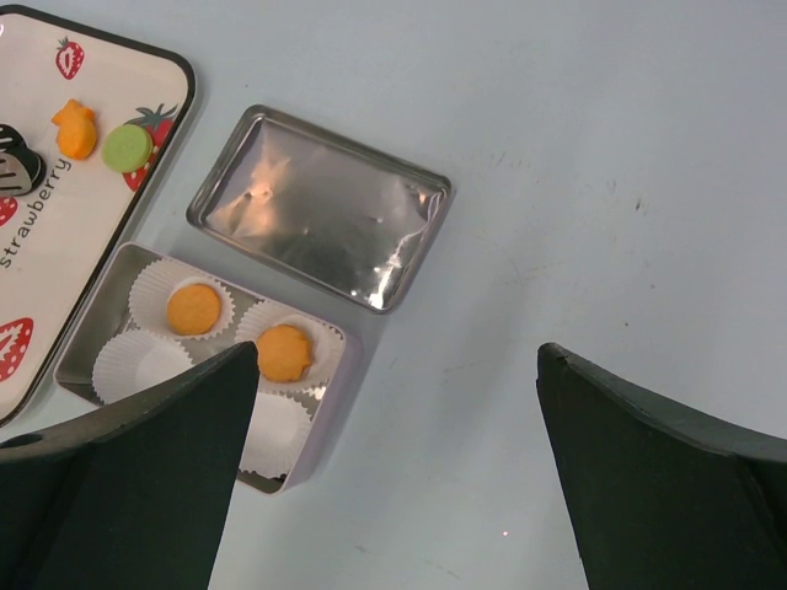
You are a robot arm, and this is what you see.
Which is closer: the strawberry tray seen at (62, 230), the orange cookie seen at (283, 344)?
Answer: The orange cookie
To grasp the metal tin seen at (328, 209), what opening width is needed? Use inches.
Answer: 4.7 in
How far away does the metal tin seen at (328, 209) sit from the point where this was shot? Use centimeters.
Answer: 38.2 cm
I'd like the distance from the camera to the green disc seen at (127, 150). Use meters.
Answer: 0.412 m
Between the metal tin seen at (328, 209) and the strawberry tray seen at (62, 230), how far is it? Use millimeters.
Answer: 239 mm
